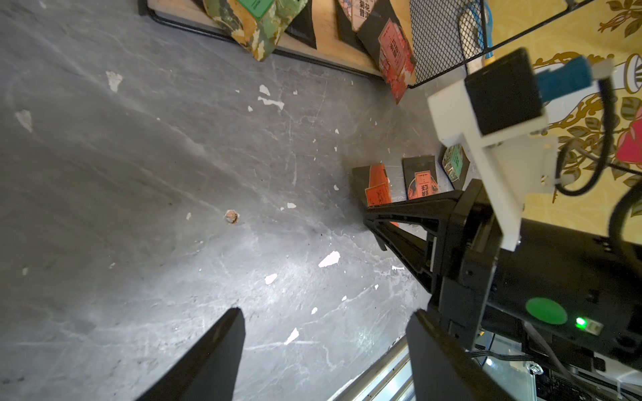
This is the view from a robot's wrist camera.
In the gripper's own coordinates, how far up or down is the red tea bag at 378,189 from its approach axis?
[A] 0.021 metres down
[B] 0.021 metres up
[A]
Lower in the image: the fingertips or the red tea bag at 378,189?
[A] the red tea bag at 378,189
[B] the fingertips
[B]
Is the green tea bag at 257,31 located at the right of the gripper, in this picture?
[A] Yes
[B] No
[B]
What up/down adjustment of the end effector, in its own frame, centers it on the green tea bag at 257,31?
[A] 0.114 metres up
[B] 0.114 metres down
[A]
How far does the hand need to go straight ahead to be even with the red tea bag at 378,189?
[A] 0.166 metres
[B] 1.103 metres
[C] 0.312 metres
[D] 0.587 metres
[A]
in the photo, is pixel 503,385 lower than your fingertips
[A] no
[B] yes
[B]
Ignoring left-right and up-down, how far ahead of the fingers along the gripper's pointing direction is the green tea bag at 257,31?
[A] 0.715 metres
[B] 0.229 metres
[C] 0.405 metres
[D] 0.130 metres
[D]
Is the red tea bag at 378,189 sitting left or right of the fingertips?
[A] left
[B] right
[B]
